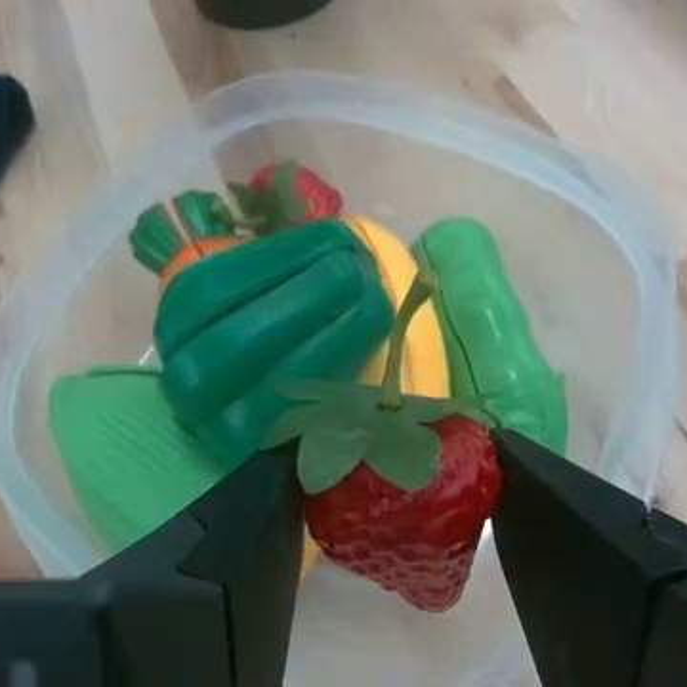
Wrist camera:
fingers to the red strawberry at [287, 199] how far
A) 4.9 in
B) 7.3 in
A
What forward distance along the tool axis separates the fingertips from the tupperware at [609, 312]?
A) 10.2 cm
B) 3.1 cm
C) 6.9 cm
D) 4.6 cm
A
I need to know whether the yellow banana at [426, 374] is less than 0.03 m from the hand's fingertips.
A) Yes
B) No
B
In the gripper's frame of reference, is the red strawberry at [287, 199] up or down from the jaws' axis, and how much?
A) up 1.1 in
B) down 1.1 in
A
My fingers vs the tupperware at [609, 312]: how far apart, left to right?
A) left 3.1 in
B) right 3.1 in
B
